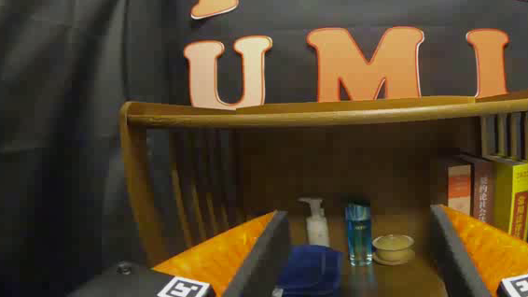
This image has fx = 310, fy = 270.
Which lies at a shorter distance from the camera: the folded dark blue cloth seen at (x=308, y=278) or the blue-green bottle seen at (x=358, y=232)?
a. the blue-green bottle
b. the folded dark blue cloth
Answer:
b
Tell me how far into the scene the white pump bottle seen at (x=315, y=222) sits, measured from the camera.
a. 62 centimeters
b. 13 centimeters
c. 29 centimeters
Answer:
a
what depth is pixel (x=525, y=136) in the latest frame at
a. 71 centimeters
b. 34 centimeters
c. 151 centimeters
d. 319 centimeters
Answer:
b
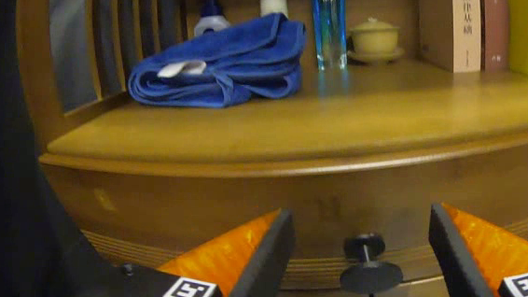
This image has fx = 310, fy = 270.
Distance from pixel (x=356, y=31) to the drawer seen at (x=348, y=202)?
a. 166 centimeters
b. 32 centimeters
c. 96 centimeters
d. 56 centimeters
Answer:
b
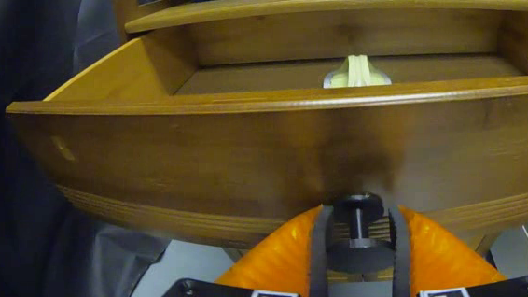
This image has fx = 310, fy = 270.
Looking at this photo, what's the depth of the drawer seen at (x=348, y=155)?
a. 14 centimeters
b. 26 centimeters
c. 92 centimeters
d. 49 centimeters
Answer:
a
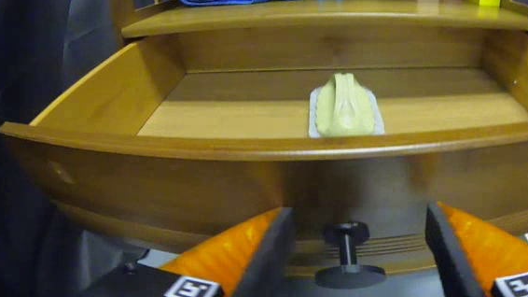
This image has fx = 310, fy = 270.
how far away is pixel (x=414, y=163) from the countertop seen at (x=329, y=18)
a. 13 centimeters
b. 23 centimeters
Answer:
b
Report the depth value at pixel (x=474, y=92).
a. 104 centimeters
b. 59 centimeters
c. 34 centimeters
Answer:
c
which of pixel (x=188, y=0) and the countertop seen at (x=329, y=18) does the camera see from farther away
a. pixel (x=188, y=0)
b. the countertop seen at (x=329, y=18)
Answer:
a
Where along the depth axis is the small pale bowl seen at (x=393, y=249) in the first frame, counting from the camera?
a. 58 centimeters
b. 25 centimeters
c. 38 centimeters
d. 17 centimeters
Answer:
a
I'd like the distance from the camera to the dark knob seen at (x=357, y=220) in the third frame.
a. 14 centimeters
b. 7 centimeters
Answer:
a
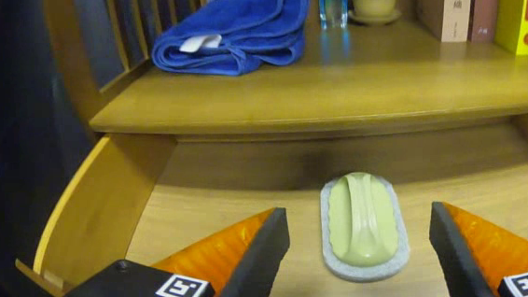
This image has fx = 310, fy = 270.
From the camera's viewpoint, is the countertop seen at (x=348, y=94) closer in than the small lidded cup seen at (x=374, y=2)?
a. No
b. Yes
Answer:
b
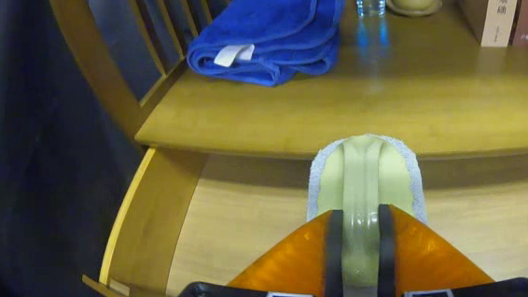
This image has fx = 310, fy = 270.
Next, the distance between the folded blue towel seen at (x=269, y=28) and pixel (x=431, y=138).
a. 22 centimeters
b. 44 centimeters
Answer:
a
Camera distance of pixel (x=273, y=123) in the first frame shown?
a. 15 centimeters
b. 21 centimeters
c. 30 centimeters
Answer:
c
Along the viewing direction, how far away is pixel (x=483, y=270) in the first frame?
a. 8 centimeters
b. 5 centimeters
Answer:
a
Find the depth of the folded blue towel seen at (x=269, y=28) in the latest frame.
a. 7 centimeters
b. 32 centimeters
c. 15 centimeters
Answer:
b
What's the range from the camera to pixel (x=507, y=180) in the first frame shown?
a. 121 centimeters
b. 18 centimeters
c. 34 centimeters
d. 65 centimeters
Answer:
c
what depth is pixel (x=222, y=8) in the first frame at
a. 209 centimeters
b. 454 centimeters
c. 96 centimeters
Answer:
c
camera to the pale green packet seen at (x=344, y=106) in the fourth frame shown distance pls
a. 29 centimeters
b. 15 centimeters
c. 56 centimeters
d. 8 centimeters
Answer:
a
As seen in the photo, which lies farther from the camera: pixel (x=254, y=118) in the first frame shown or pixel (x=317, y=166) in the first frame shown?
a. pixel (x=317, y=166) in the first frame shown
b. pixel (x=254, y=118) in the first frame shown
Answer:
a
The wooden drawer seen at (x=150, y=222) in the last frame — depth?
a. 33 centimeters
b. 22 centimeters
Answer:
a
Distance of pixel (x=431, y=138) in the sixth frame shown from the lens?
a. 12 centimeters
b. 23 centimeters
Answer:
b
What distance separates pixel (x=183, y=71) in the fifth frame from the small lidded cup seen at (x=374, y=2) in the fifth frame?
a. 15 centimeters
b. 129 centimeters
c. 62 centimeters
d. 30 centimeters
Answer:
d
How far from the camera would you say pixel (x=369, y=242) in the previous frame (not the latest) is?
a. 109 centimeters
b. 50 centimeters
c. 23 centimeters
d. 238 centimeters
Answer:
c
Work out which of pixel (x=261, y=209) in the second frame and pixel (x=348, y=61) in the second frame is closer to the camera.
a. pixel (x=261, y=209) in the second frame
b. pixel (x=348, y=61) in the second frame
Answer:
a
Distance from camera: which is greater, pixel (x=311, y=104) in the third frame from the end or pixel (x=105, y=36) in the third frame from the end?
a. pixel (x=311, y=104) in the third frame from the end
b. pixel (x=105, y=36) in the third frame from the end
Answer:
b
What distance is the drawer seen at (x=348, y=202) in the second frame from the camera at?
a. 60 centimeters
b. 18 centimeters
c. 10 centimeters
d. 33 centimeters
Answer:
b
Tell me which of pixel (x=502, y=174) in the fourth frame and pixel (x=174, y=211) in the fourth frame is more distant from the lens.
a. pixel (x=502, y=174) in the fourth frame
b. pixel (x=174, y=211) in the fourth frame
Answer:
b
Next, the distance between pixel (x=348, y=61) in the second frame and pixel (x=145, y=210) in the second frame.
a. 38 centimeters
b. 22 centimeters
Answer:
a
